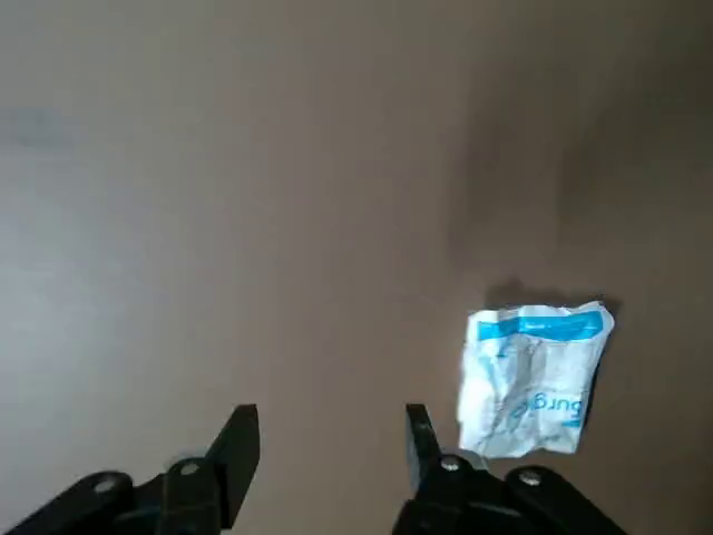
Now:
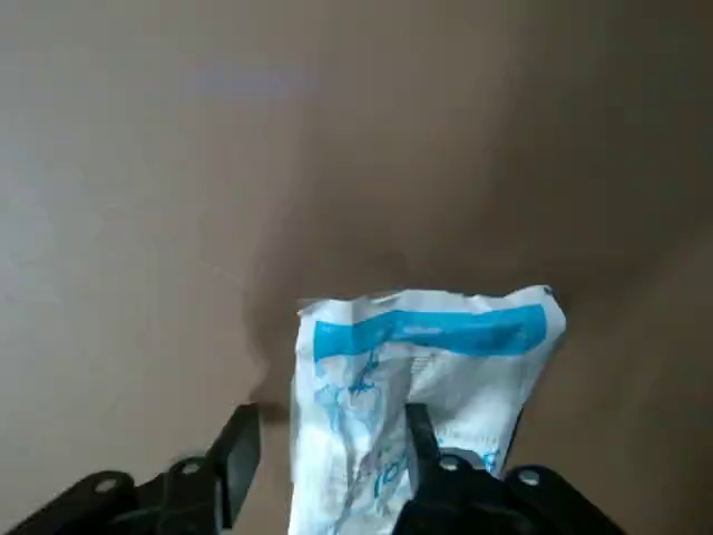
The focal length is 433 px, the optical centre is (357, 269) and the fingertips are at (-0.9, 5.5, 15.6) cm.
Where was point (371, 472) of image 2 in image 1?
[507, 408]
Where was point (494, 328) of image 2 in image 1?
[573, 324]
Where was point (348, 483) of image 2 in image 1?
[495, 412]
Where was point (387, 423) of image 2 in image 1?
[517, 379]
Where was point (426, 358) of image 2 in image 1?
[536, 343]
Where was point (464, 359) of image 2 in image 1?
[557, 343]
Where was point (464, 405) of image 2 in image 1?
[558, 370]
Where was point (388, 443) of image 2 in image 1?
[516, 392]
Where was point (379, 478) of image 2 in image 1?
[510, 414]
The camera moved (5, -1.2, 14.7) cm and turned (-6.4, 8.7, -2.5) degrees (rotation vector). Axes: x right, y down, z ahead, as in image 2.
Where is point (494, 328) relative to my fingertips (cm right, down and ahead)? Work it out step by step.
Match in image 1: (573, 324)
Lens distortion: small
With the camera's turn undone = (573, 324) rotated by (6.4, -8.7, 2.5) degrees = (493, 281)
Shift in y = 281 - 328 = -47 px
Pixels from centre = 281 - 269 = 12 px
Depth = (focal length * move down - pixels from centre * move ahead) / shift = (433 * (-1.2) - 12 * 14.7) / (-47) = (-519.6 - 176.4) / (-47) = -696 / (-47) = 14.8 cm
Right of the camera = (x - centre x) * depth / focal length = (494 - 357) * 14.8 / 433 = 4.7 cm
Down from the camera = (y - centre y) * depth / focal length = (328 - 269) * 14.8 / 433 = 2.0 cm
Offset = (right, down, depth) - fingertips = (4.7, 2.0, 14.8) - (-0.9, 5.5, 15.6) = (5.6, -3.5, -0.8) cm
If I closed now, would that point be between the fingertips? no
